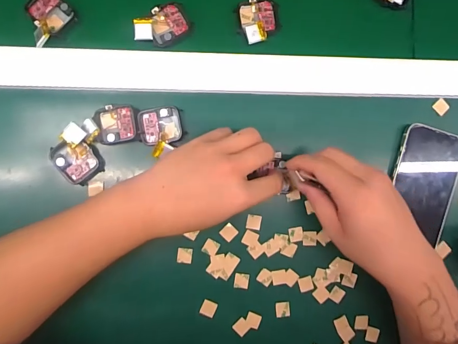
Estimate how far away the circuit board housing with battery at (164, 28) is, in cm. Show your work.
Opposite edges: (133, 25), (189, 25)
Real size ≈ 5.8 cm
Size in the image = 189 - 133 = 56 px
Focal length ≈ 330 px
Depth = focal length · real size / size in the image = 330 · 5.8 / 56 = 34.2 cm
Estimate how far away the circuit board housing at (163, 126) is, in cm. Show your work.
Opposite edges: (137, 125), (181, 125)
Real size ≈ 4.5 cm
Size in the image = 181 - 137 = 44 px
Depth = focal length · real size / size in the image = 330 · 4.5 / 44 = 33.8 cm
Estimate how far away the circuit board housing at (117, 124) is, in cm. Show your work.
Opposite edges: (92, 118), (136, 118)
Real size ≈ 4.4 cm
Size in the image = 136 - 92 = 44 px
Depth = focal length · real size / size in the image = 330 · 4.4 / 44 = 33.0 cm
